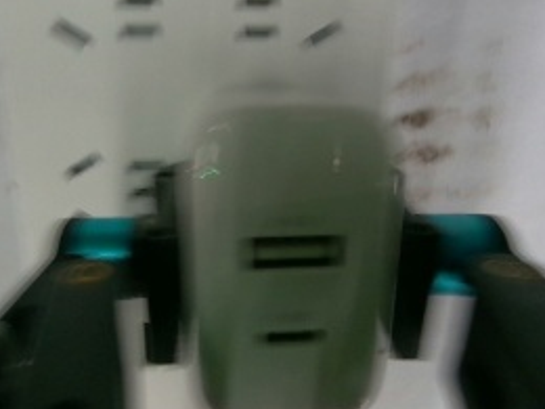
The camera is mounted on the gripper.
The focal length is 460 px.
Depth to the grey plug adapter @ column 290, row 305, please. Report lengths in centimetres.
Around 8.1 centimetres.
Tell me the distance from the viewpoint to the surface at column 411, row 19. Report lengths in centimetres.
Around 13.2 centimetres.
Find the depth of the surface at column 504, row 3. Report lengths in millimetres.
Around 135 millimetres.
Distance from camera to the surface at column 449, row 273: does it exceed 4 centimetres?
Yes.
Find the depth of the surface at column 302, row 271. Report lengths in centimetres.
Around 8.0 centimetres.
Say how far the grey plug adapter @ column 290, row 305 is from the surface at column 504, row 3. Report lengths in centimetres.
Around 11.2 centimetres.
